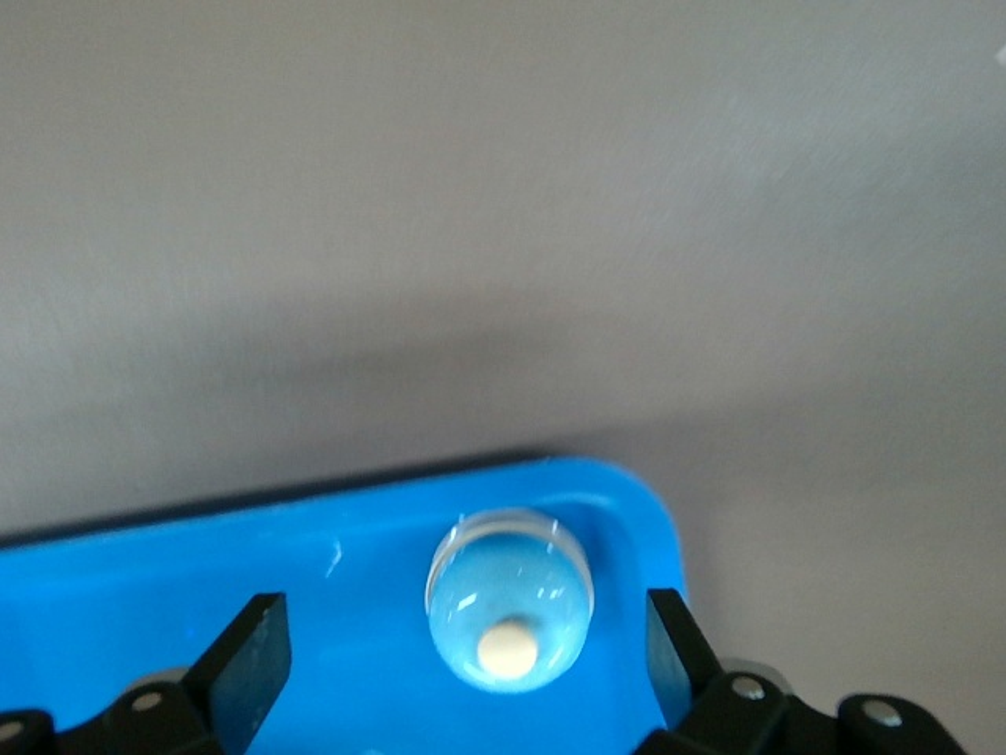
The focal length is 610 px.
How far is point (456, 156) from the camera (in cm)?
21.3
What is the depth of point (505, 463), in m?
0.234
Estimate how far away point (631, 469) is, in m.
0.232
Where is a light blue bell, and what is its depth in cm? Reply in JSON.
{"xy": [508, 604], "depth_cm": 20.2}
